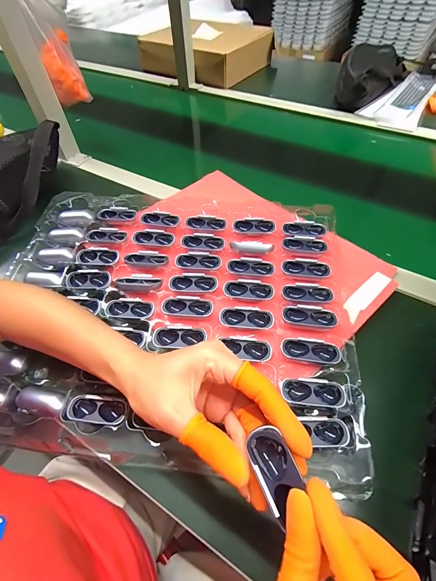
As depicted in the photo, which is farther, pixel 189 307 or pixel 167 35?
pixel 167 35

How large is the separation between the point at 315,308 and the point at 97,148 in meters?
0.646

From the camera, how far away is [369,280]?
0.373 meters

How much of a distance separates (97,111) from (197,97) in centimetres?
28.4

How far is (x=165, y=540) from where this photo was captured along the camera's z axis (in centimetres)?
46.0

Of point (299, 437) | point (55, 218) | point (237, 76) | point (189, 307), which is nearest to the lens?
point (299, 437)

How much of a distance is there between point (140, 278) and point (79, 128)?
58.7 centimetres

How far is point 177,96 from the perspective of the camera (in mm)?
854

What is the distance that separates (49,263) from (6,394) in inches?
7.11

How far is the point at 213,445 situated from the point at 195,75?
0.959 m

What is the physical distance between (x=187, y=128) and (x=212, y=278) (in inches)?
25.16

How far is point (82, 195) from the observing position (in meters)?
0.454

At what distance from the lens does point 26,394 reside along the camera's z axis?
0.306 metres

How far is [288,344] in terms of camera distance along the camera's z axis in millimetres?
312

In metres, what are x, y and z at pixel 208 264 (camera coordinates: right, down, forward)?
(-0.013, -0.035, 0.385)

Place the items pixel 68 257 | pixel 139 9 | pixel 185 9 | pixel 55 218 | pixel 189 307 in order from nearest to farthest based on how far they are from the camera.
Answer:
pixel 189 307 < pixel 68 257 < pixel 55 218 < pixel 185 9 < pixel 139 9

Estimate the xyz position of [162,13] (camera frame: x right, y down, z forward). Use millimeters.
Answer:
(-311, -1555, 1634)

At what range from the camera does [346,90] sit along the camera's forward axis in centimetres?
66.7

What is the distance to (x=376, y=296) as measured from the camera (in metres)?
0.360

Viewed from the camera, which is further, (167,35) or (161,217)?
(167,35)

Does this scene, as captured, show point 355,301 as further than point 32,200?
No

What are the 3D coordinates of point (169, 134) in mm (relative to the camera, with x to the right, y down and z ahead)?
(-140, -446, 832)

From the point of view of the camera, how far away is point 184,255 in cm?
39.0
